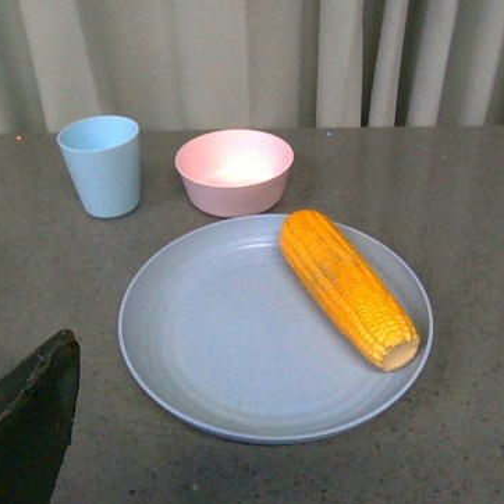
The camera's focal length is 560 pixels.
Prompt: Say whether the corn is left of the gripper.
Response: Nope

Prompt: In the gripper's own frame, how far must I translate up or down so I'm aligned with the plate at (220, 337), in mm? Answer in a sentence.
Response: Go 213 millimetres down.

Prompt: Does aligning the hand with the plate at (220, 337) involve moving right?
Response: Nope

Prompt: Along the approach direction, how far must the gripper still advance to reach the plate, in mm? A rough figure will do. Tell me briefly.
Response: Around 236 millimetres forward.

